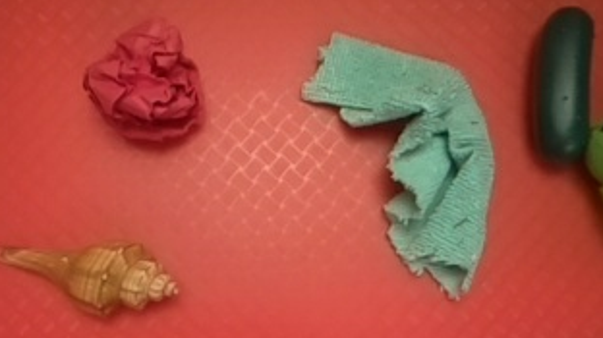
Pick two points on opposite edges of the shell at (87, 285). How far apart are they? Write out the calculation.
Real span ~ 2.6 cm
Endpoints: (86, 249), (88, 310)
Apparent span = sqrt((88 - 86)**2 + (310 - 249)**2) = 61 px
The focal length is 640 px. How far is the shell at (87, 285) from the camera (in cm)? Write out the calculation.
Depth = focal length * real span / apparent span = 640 * 2.6 / 61 = 27.3 cm
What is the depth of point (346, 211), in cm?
29.0
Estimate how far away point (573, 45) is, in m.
0.28
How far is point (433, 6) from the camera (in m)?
0.30
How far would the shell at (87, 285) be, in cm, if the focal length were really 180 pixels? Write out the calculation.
Depth = focal length * real span / apparent span = 180 * 2.6 / 61 = 7.7 cm
